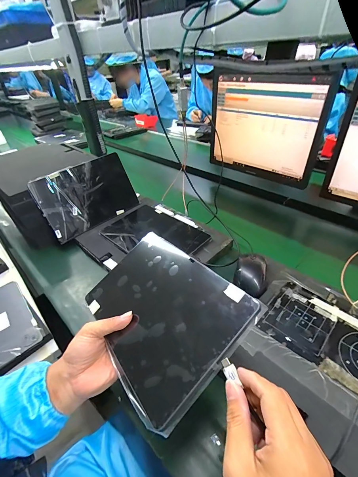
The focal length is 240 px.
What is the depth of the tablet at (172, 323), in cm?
34.1
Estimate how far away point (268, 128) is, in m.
0.728
